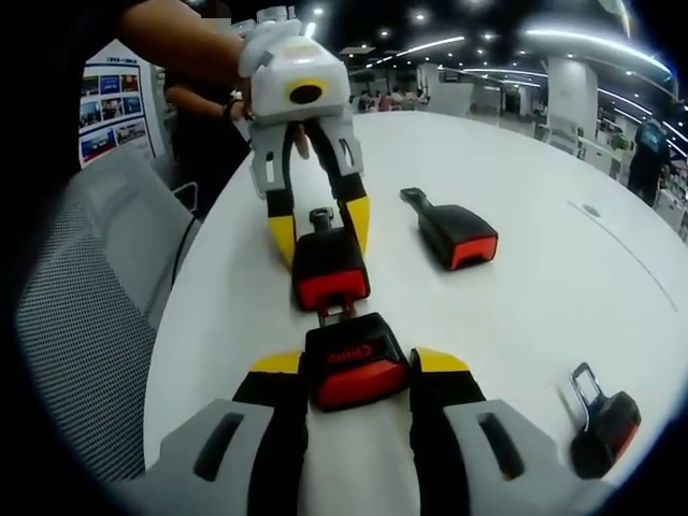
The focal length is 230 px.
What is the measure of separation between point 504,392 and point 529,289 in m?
0.10

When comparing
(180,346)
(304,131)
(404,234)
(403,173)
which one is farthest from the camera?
(403,173)

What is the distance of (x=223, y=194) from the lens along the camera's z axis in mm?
426

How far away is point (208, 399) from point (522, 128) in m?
5.67

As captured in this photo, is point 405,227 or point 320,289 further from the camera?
point 405,227

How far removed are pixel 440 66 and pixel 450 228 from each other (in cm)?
663.0

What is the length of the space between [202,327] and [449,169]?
0.43m

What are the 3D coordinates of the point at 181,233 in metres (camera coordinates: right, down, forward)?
(-0.258, -0.027, 0.271)

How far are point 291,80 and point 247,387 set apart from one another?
17.6 centimetres

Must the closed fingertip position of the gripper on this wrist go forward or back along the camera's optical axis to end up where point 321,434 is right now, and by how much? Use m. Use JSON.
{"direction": "back", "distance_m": 0.030}

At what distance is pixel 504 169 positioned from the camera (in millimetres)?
365

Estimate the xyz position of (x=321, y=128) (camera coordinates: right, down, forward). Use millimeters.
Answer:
(-27, -109, 179)

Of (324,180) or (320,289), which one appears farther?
(324,180)

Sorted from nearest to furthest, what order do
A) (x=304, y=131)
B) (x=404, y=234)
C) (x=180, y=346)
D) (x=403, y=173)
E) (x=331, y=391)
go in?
(x=331, y=391), (x=180, y=346), (x=304, y=131), (x=404, y=234), (x=403, y=173)

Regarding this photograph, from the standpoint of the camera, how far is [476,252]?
16.6 cm

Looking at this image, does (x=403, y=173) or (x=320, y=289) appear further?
(x=403, y=173)

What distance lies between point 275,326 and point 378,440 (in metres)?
0.11

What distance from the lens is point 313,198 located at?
1.071 ft

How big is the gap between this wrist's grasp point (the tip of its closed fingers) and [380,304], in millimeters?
49

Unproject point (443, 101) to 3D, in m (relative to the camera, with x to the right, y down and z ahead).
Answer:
(0.671, -1.108, 1.304)

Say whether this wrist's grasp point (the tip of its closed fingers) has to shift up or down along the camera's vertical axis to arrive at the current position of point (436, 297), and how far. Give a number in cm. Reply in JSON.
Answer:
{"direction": "up", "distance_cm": 2.7}

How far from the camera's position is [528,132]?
3.15 metres

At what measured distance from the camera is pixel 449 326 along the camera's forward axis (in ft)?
0.46

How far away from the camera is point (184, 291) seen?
0.651 ft

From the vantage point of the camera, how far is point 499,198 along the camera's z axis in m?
0.27

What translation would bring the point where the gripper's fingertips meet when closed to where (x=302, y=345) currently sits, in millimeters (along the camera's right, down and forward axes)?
(-38, 3, 19)

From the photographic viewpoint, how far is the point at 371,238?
0.23 m
